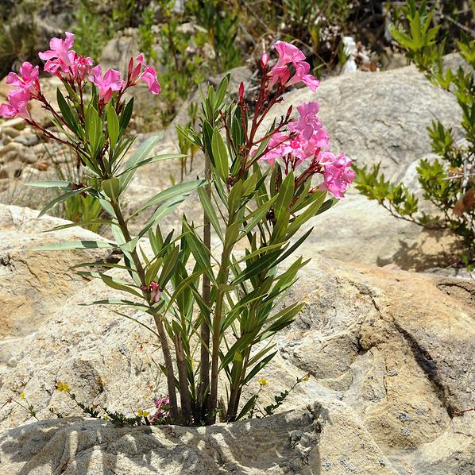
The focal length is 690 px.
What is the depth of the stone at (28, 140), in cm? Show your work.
Endpoints: (14, 141), (40, 138)
Real size ≈ 28.4 cm
Size in the image = √((40 − 14)² + (141 − 138)²) = 26 px
Depth = focal length × real size / size in the image = 690 × 28.4 / 26 = 753.7 cm
